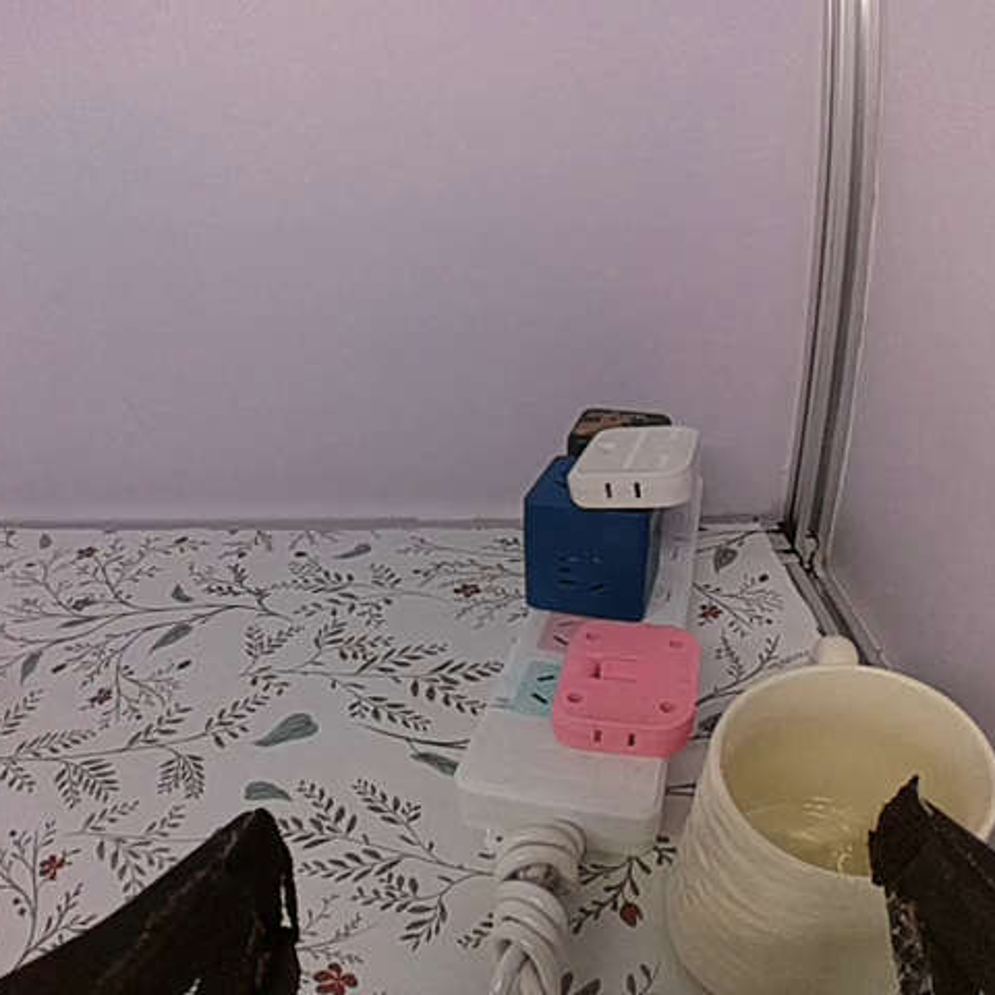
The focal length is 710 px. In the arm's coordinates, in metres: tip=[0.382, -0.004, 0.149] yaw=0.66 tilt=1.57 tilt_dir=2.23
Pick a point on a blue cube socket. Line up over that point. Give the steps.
Blue cube socket: at (591, 552)
Going straight down, the gripper lands: below the picture
Gap right in the picture: about 0.007 m
Gap up in the picture: about 0.220 m
Picture right, in the arm's axes = (cos(yaw), sin(yaw)) = (cos(0.66), sin(0.66)) = (0.790, 0.613)
Picture up, in the arm's axes = (-sin(yaw), cos(yaw)) = (-0.613, 0.790)
Move = gap right * picture right + gap up * picture up = 0.007 * (0.790, 0.613) + 0.220 * (-0.613, 0.790) = (-0.129, 0.178) m
Goal = tip + move = (0.382, -0.004) + (-0.129, 0.178) = (0.253, 0.174) m
Length of the move = sqrt((-0.129)^2 + 0.178^2) = 0.220 m
Lined up before moving (within 0.02 m)? 0.220 >= 0.02, so no
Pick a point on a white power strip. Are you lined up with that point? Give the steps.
White power strip: at (564, 772)
Going straight down, the gripper lands: below the picture
Gap right in the picture: about -0.005 m
Gap up in the picture: about 0.121 m
Picture right, in the arm's axes = (cos(yaw), sin(yaw)) = (cos(0.66), sin(0.66)) = (0.790, 0.613)
Picture up, in the arm's axes = (-sin(yaw), cos(yaw)) = (-0.613, 0.790)
Move = gap right * picture right + gap up * picture up = -0.005 * (0.790, 0.613) + 0.121 * (-0.613, 0.790) = (-0.078, 0.093) m
Goal = tip + move = (0.382, -0.004) + (-0.078, 0.093) = (0.304, 0.089) m
Length of the move = sqrt((-0.078)^2 + 0.093^2) = 0.121 m
Lined up (within 0.02 m)? 0.121 >= 0.02, so no
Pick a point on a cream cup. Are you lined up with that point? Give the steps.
Cream cup: at (840, 850)
Going straight down, the gripper lands: below the picture
Gap right in the picture: about 0.099 m
Gap up in the picture: about 0.090 m
Picture right, in the arm's axes = (cos(yaw), sin(yaw)) = (cos(0.66), sin(0.66)) = (0.790, 0.613)
Picture up, in the arm's axes = (-sin(yaw), cos(yaw)) = (-0.613, 0.790)
Move = gap right * picture right + gap up * picture up = 0.099 * (0.790, 0.613) + 0.090 * (-0.613, 0.790) = (0.023, 0.132) m
Goal = tip + move = (0.382, -0.004) + (0.023, 0.132) = (0.405, 0.128) m
Length of the move = sqrt(0.023^2 + 0.132^2) = 0.134 m
Lined up (within 0.02 m)? 0.134 >= 0.02, so no
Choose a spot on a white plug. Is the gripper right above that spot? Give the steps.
White plug: at (635, 467)
Going straight down, the gripper lands: below the picture
Gap right in the picture: about 0.026 m
Gap up in the picture: about 0.221 m
Picture right, in the arm's axes = (cos(yaw), sin(yaw)) = (cos(0.66), sin(0.66)) = (0.790, 0.613)
Picture up, in the arm's axes = (-sin(yaw), cos(yaw)) = (-0.613, 0.790)
Move = gap right * picture right + gap up * picture up = 0.026 * (0.790, 0.613) + 0.221 * (-0.613, 0.790) = (-0.115, 0.191) m
Goal = tip + move = (0.382, -0.004) + (-0.115, 0.191) = (0.267, 0.187) m
Length of the move = sqrt((-0.115)^2 + 0.191^2) = 0.223 m
Lined up (within 0.02 m)? 0.223 >= 0.02, so no
